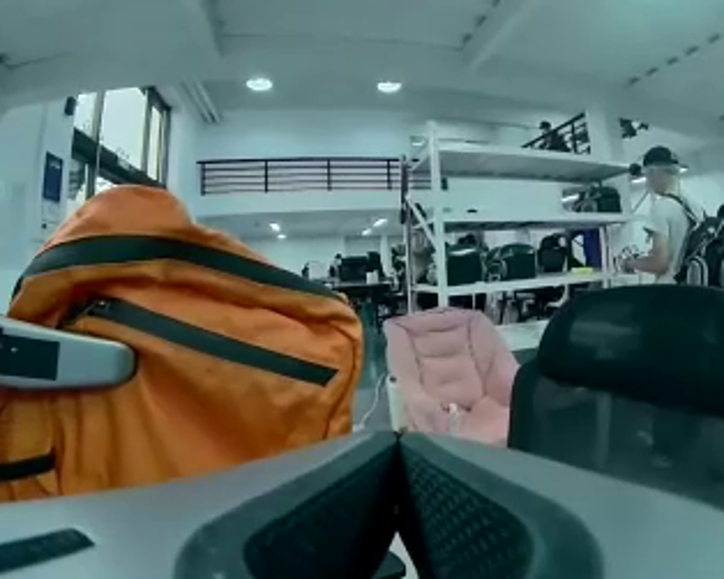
Q: Is point (307, 35) out past 5 m from the camera? True or false?
A: False.
Q: How far are the bag at (157, 340) and the chair at (665, 388) from each other?
A: Roughly 0.60 m.
Q: What's the spatial distance between point (206, 77) and point (95, 153)?
A: Roughly 2.92 m.
Q: As seen in the photo, which lies farther from the camera: point (95, 153) or the bag at (157, 340)?
A: Point (95, 153).
Q: Distance of point (487, 427) from the lens?
A: Roughly 1.47 m.
